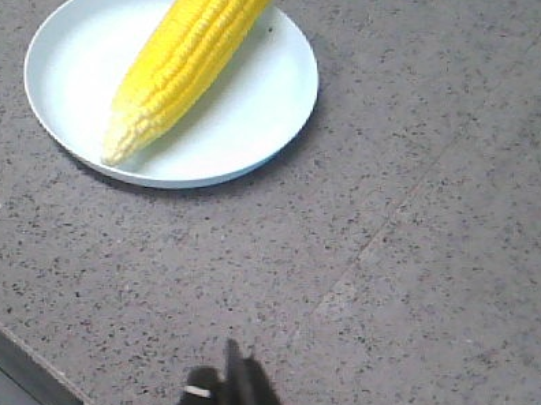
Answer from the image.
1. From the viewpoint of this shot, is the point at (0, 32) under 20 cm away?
no
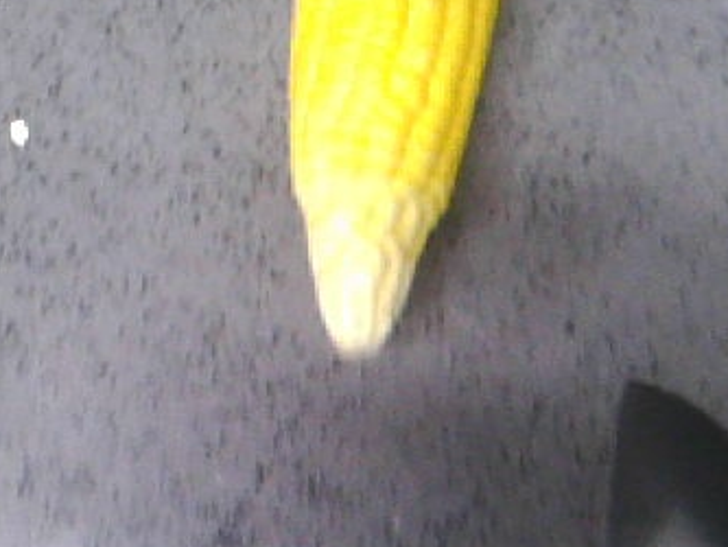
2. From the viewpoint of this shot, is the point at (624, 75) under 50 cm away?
yes
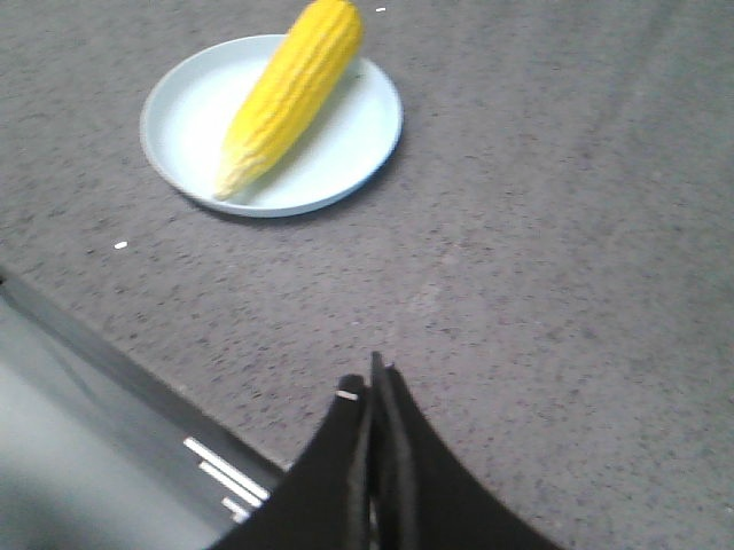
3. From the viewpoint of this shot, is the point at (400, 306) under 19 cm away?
no
